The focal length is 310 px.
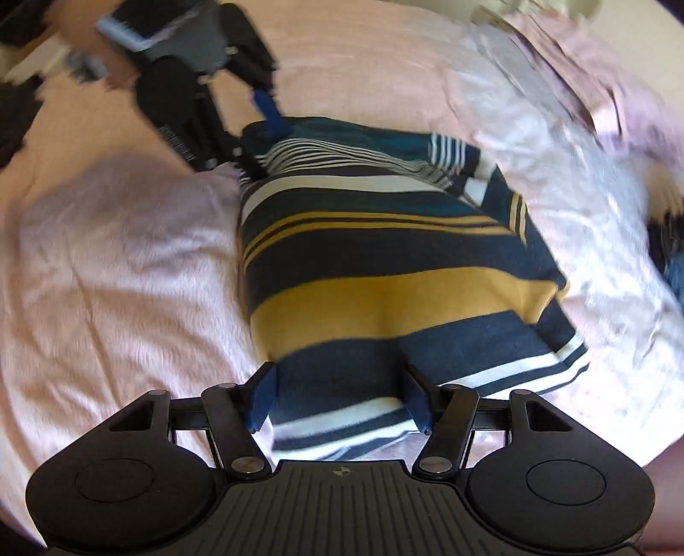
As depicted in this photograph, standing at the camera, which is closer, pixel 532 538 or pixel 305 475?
pixel 532 538

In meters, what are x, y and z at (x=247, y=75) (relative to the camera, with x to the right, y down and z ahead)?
(-0.078, -0.200, 0.230)

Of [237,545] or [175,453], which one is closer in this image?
[237,545]

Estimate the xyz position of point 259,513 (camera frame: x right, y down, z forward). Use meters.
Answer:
(-0.013, 0.036, 0.044)

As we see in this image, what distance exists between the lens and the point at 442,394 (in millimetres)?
96

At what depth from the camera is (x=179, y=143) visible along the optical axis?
15.0cm

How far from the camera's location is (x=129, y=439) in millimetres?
58

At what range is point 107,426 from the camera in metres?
0.062

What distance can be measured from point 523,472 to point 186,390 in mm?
202

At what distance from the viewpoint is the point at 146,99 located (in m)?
0.123

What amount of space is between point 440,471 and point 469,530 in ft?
0.057

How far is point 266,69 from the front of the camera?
233 mm

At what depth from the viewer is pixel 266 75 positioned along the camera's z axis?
9.30 inches

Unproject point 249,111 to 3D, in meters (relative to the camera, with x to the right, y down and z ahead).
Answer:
(-0.101, -0.224, 0.327)

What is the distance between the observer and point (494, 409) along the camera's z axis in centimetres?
8.1

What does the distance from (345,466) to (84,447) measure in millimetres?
61

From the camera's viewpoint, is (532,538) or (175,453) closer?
(532,538)

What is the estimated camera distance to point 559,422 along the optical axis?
0.066 metres

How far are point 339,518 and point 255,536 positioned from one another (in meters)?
0.014

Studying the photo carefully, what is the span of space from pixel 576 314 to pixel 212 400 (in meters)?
0.363

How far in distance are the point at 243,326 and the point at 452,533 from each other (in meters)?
0.206
